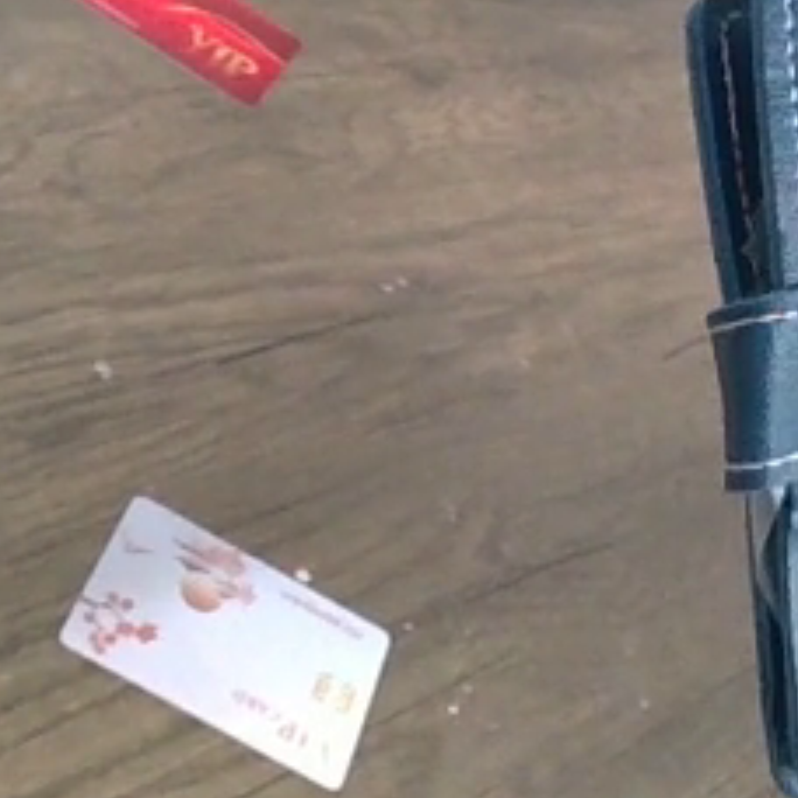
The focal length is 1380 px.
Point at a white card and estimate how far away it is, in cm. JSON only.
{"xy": [211, 631], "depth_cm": 37.9}
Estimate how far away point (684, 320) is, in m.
0.553
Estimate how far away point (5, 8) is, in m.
0.487
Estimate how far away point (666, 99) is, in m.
0.646
